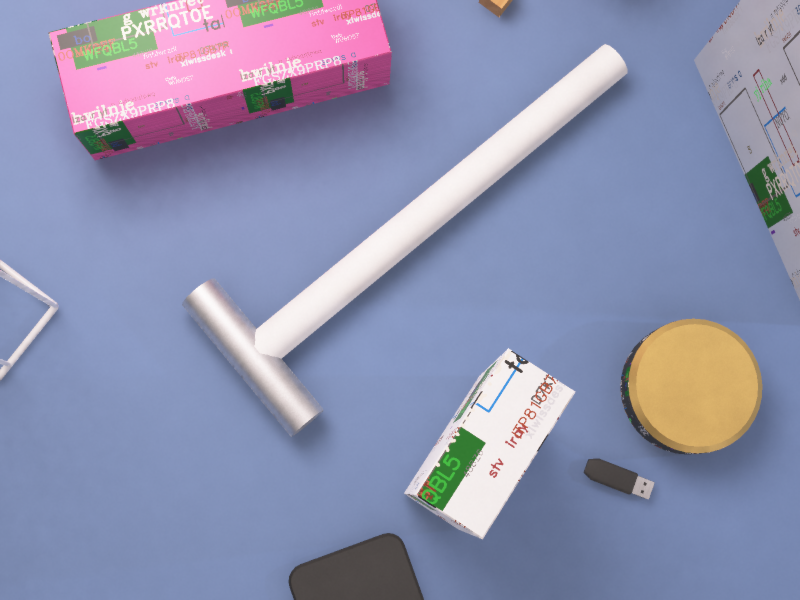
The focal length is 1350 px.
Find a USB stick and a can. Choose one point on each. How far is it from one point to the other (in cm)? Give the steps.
USB stick: at (618, 478), depth ≈ 86.3 cm
Can: at (691, 387), depth ≈ 84.5 cm
Gap across the image ≈ 7.3 cm
Depth gap = 86.3 − 84.5 = 1.8 cm
Total distance = √(gap across the image² + depth gap²) = √(7.3² + 1.8²) = 7.5 cm
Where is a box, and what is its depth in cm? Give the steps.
Location: (489, 443)
Edge pixels: (442, 517), (538, 368)
Apparent span = √((538 − 442)² + (517 − 368)²) = 177 px
Actual span ≈ 9.2 cm
Distance = focal length × actual span / apparent span = 1350 × 9.2 / 177 = 70.2 cm
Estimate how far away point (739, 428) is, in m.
0.842
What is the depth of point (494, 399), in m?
0.701
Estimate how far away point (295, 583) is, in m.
0.847
